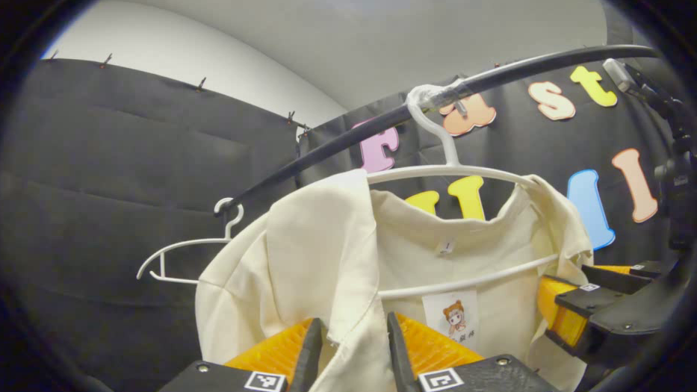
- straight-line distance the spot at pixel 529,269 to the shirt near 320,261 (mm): 206
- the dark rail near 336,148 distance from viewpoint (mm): 303
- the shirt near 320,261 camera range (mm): 147
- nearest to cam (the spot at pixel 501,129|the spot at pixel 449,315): spot at pixel 449,315
